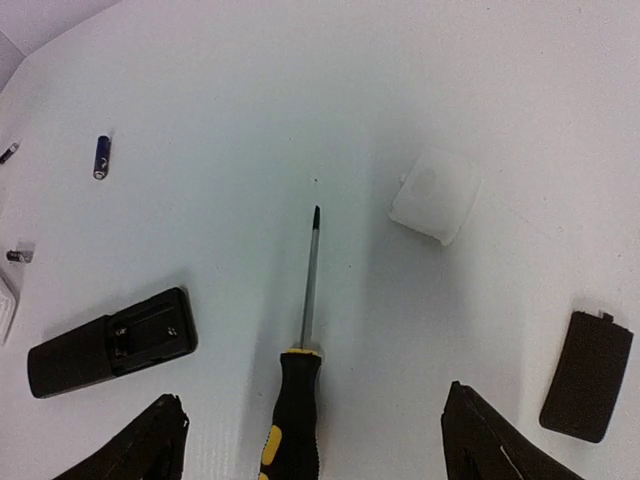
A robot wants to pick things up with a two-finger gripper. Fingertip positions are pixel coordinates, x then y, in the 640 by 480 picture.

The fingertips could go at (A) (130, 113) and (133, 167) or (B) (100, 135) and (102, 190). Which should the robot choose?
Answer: B

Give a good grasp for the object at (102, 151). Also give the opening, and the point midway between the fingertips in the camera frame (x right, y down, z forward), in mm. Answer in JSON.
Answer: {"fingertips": [[91, 166], [118, 150]], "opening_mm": 33, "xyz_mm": [-176, -70, 248]}

